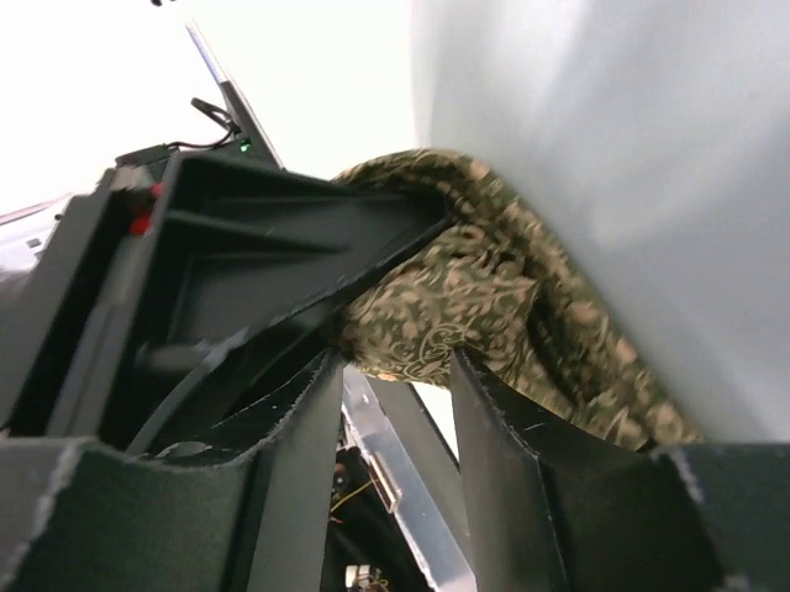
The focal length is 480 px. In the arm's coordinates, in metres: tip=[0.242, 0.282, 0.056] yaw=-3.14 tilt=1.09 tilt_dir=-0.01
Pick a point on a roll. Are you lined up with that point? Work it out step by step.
Roll: at (457, 284)
Going straight down, the gripper lands at: (396, 353)
Gap right in the picture ~ 0.003 m
Gap up in the picture ~ 0.025 m
Picture right, in the arm's axes = (cos(yaw), sin(yaw)) = (cos(-3.14), sin(-3.14)) = (-1.000, -0.002)
Picture up, in the arm's axes = (-sin(yaw), cos(yaw)) = (0.002, -1.000)
Move = gap right * picture right + gap up * picture up = 0.003 * (-1.000, -0.002) + 0.025 * (0.002, -1.000) = (-0.003, -0.025) m
New position = tip + move = (0.242, 0.282) + (-0.003, -0.025) = (0.239, 0.257) m
Length of the move = sqrt((-0.003)**2 + (-0.025)**2) = 0.025 m
Lined up (within 0.02 m)? 0.025 >= 0.02, so no
